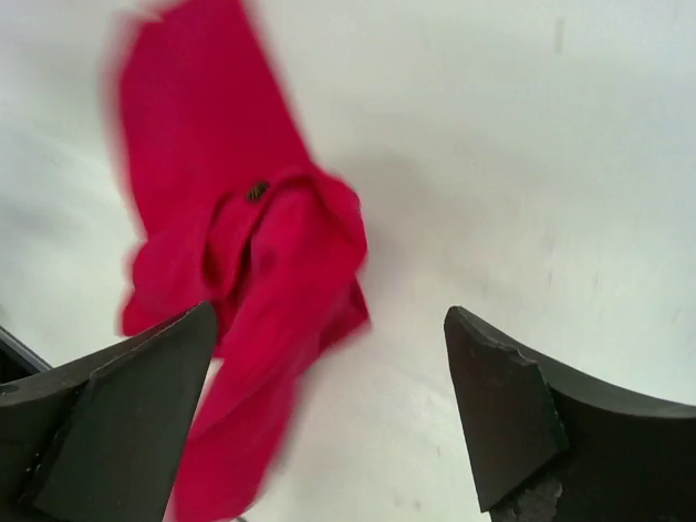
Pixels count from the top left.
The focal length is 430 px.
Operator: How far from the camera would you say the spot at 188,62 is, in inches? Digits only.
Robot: 16
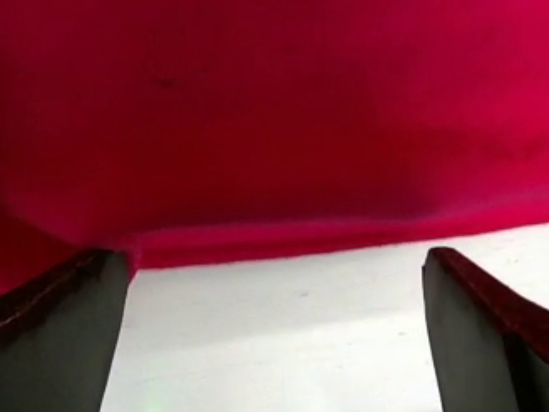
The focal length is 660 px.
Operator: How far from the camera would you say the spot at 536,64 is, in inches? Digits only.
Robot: 5
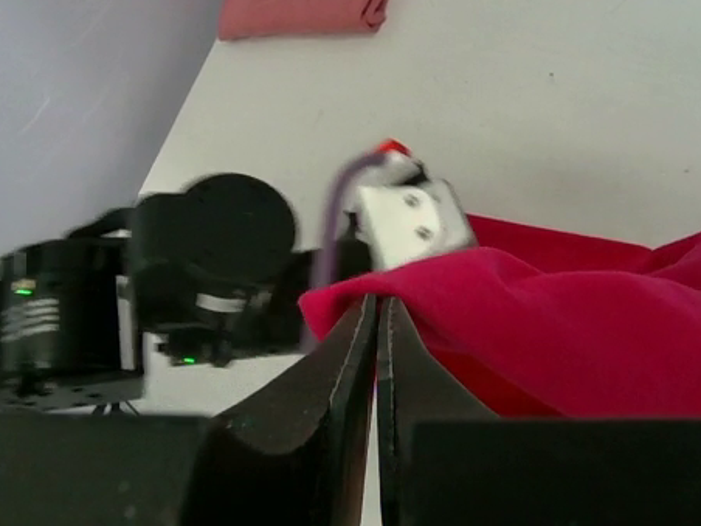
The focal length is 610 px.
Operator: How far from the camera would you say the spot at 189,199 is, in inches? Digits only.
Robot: 11
